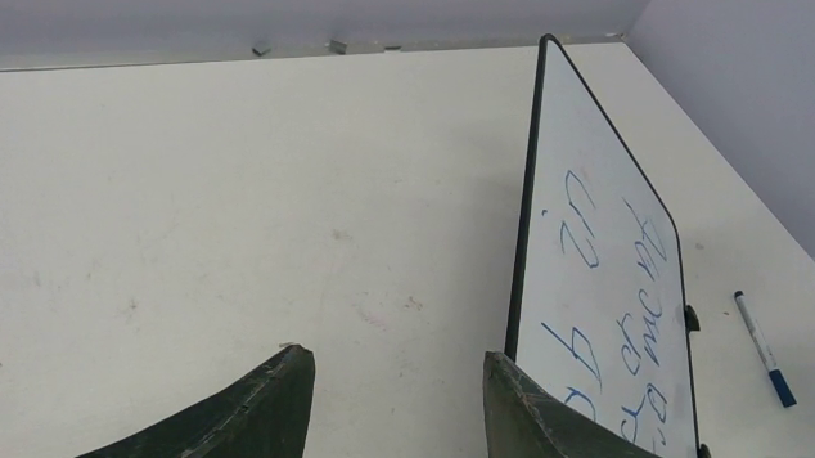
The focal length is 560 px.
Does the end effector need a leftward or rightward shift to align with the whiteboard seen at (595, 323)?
right
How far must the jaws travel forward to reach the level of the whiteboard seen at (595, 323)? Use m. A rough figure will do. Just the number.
0.16
